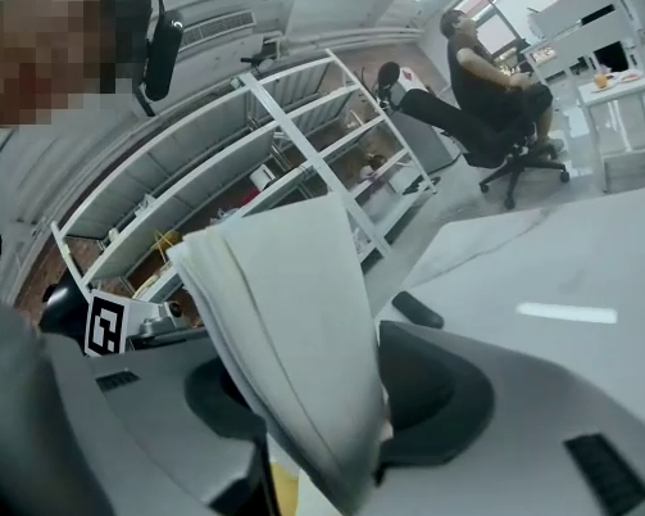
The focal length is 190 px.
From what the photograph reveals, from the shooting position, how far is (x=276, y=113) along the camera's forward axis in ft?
4.058

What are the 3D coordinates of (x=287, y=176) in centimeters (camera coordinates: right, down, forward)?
(-26.0, -58.2, 131.0)

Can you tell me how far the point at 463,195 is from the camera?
1368 mm

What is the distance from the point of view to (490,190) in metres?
1.112

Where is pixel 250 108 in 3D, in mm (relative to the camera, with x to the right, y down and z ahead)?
(-716, -1369, 1448)

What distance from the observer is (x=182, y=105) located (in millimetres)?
1408

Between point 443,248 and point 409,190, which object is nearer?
point 443,248

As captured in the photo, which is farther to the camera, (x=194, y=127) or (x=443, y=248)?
(x=194, y=127)

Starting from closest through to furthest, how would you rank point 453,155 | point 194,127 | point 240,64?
point 194,127 < point 240,64 < point 453,155

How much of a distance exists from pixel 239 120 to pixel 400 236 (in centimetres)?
190.7

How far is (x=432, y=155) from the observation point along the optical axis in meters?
2.142

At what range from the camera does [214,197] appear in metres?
1.662

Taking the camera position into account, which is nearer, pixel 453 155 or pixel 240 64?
pixel 240 64

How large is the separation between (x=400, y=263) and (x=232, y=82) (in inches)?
79.11

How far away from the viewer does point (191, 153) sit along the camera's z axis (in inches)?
57.54

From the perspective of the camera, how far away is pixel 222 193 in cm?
171.5

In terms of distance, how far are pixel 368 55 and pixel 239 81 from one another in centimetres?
267.6

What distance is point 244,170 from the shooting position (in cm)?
170.0

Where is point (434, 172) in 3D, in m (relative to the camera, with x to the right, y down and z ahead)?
(1.600, -1.195, 2.315)

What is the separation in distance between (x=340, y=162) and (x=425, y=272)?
2.000m

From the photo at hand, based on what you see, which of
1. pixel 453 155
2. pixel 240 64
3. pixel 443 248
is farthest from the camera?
pixel 453 155

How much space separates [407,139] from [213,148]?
243.6 cm

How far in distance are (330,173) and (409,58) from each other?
12.856ft
